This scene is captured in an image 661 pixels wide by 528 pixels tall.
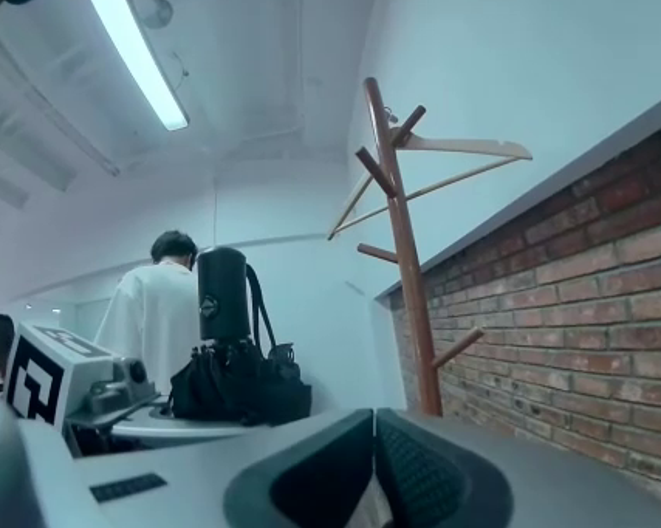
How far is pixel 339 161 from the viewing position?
2554 millimetres

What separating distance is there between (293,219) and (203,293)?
227.1 centimetres

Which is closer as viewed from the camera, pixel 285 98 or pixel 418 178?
pixel 418 178

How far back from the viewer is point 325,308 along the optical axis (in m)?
2.114

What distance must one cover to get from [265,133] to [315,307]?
1867 millimetres

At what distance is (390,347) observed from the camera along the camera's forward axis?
1.947 metres

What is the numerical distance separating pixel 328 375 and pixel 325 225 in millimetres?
1430

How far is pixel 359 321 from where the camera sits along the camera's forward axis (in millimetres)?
2082

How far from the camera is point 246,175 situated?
2.491m

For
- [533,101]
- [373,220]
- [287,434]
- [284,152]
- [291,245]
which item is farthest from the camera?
[284,152]

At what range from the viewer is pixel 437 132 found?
2.384 feet

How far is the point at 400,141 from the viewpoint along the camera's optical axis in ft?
1.300

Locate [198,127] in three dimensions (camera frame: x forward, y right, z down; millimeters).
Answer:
(2156, -1359, -1390)

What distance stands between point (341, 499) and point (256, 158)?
9.607 feet

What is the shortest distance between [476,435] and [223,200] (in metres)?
2.730

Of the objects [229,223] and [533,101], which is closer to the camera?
[533,101]

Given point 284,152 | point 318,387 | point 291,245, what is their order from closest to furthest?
point 318,387
point 291,245
point 284,152

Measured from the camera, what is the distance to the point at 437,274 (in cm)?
109.7

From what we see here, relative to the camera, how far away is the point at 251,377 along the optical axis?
0.134 m

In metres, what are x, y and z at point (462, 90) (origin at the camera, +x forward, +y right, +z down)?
(0.544, 0.358, -0.523)

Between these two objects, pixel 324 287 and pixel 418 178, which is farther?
pixel 324 287

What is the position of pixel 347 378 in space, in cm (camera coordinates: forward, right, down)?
(193.5, 13.2, 102.4)

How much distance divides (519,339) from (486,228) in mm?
368
